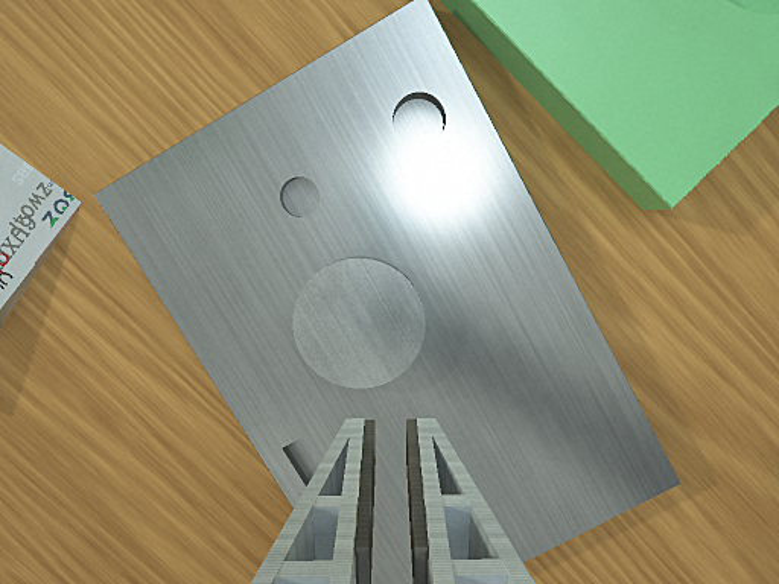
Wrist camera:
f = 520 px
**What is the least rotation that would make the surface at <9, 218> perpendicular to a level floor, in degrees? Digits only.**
81

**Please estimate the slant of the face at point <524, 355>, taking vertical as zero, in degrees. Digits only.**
90

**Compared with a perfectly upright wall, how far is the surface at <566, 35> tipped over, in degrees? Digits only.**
90

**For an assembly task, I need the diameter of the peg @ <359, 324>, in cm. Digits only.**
4

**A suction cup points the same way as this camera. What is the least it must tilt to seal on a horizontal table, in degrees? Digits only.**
8

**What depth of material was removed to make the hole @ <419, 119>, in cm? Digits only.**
1

